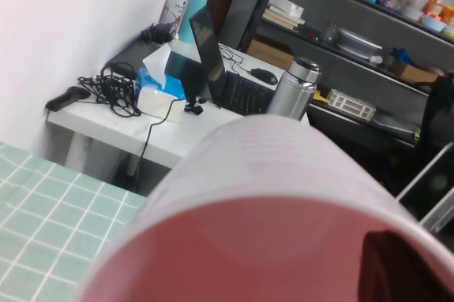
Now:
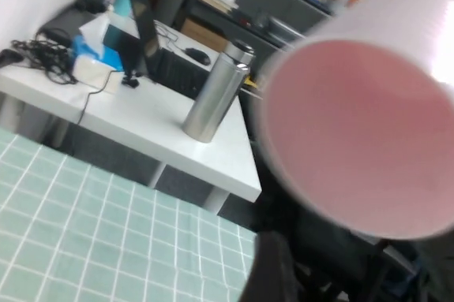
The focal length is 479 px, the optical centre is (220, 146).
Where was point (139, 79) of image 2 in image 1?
[203, 105]
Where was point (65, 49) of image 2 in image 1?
[130, 81]
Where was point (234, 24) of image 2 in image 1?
[302, 39]
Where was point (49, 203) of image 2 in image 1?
[109, 242]
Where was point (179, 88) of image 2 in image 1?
[245, 111]
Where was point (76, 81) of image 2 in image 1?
[140, 113]
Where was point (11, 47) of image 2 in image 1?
[78, 84]
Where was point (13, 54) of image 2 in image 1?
[80, 91]
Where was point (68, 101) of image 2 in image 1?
[131, 133]
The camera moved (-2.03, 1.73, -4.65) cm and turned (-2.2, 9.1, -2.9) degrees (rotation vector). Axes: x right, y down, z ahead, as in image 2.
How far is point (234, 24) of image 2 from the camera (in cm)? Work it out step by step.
Match in image 1: (302, 39)
Lens distortion: small
Without the rotation = (302, 39) rotated by (2.2, -9.1, 2.9) degrees = (231, 24)
Disparity in x = 231 − 234 = -3 px, too small to triangulate
Depth ≈ 258.1 cm
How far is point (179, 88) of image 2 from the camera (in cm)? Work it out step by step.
Match in image 1: (245, 111)
Lens distortion: small
Without the rotation = (245, 111) rotated by (2.2, -9.1, 2.9) degrees = (171, 92)
Disparity in x = 171 − 179 = -8 px, too small to triangulate
Depth ≈ 138.2 cm
